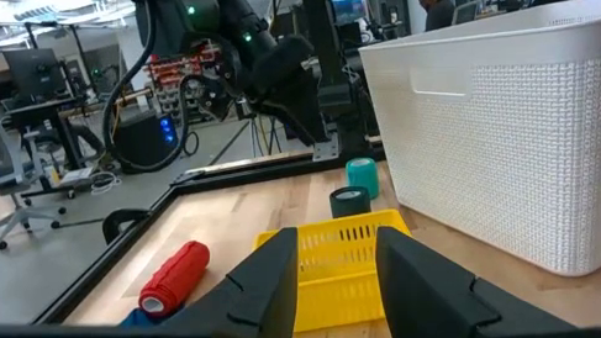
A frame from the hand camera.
* **lateral move to align with the white perforated bin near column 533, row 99 (cm):** right: 16.0
* **remaining TCP advance to the dark bandage roll (cm):** 34.5
* **the basket near column 338, row 301 depth along approach from the fingertips (cm):** 18.2
* **the white perforated bin forward separation from fingertips along the approach axis (cm):** 19.7
* **the dark bandage roll left or right of hand:** right
